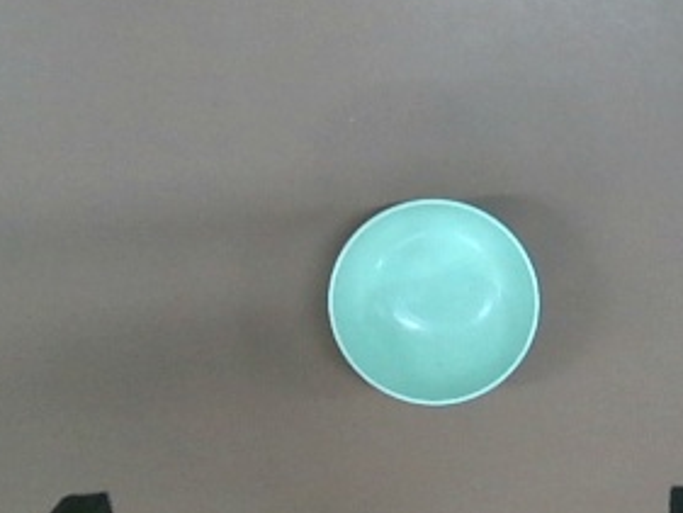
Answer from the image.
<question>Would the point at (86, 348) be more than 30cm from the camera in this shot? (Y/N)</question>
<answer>Y.</answer>
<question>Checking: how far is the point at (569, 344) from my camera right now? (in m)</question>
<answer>Maybe 0.637m.</answer>
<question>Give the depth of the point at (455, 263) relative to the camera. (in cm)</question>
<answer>Close to 63.1cm.</answer>
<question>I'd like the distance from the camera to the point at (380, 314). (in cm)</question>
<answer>That's 64.0cm.</answer>
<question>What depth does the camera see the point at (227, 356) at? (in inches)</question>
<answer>Close to 26.5in.</answer>
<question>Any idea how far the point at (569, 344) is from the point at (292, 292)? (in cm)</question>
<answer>About 19.2cm.</answer>
